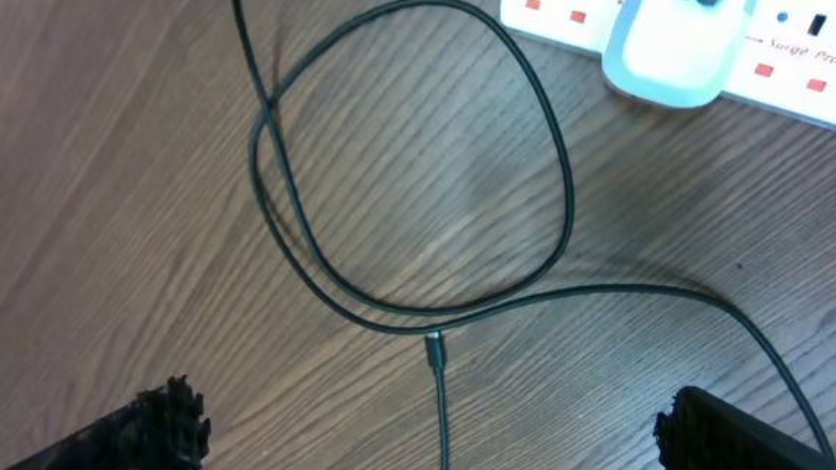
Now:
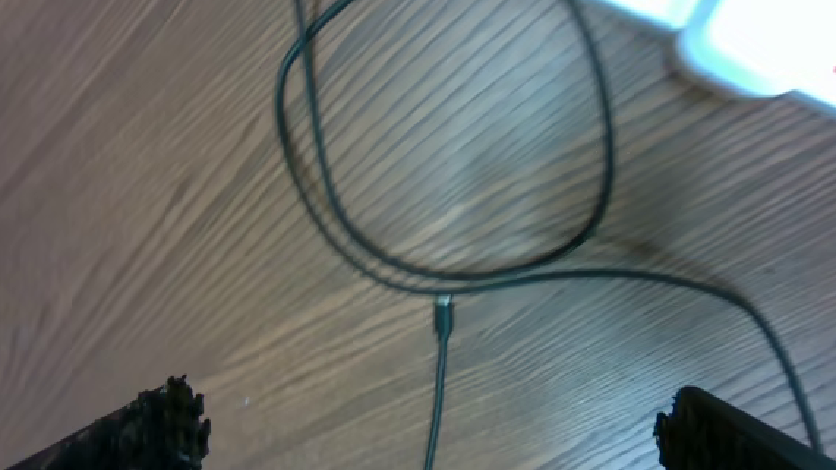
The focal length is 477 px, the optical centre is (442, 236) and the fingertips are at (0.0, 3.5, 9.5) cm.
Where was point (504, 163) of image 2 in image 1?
[469, 196]
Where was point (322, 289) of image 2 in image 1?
[319, 338]
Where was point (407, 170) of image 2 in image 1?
[380, 215]
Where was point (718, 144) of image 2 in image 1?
[668, 151]
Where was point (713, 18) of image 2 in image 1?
[629, 43]
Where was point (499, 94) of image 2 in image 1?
[455, 132]
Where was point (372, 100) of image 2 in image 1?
[338, 154]
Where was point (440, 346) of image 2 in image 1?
[437, 380]
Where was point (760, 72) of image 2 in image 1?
[682, 86]
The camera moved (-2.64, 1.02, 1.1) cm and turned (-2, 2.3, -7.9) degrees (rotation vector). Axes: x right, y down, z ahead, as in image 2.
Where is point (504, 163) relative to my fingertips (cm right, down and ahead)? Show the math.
Same point in image 1: (469, 196)
Lens distortion: small
With the camera's turn undone = (469, 196) rotated by (2, -2.3, 7.9) degrees = (456, 182)
Disparity in x = 456 − 504 = -48 px
Pixels from centre = 456 − 442 = 14 px
Depth = (focal length × move right − pixels from centre × move ahead) ÷ disparity = (477 × (-2.64) − 14 × 1.1) ÷ (-48) = (-1259.28 − 15.4) ÷ (-48) = -1274.68 ÷ (-48) = 26.6 cm
Right of the camera = (x − centre x) × depth ÷ focal length = (504 − 442) × 26.6 ÷ 477 = 3.5 cm
Down from the camera = (y − centre y) × depth ÷ focal length = (163 − 236) × 26.6 ÷ 477 = -4.1 cm
From the fingertips = (right, down, depth) − fingertips = (3.5, -4.1, 26.6) − (0.0, 3.5, 9.5) = (3.5, -7.6, 17.1) cm
Would the fingertips close on that exact spot? no
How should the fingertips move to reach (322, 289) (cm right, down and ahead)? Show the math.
Same point in image 1: (319, 338)
Lens distortion: small
With the camera's turn undone = (319, 338) rotated by (2, -2.3, 7.9) degrees = (287, 303)
Disparity in x = 287 − 322 = -35 px
Pixels from centre = 287 − 442 = -155 px
Depth = (focal length × move right − pixels from centre × move ahead) ÷ disparity = (477 × (-2.64) − (-155) × 1.1) ÷ (-35) = (-1259.28 − (-170.5)) ÷ (-35) = -1088.78 ÷ (-35) = 31.1 cm
Right of the camera = (x − centre x) × depth ÷ focal length = (322 − 442) × 31.1 ÷ 477 = -7.8 cm
Down from the camera = (y − centre y) × depth ÷ focal length = (289 − 236) × 31.1 ÷ 477 = 3.5 cm
From the fingertips = (right, down, depth) − fingertips = (-7.8, 3.5, 31.1) − (0.0, 3.5, 9.5) = (-7.8, 0.0, 21.6) cm
Would the fingertips close on that exact spot? no
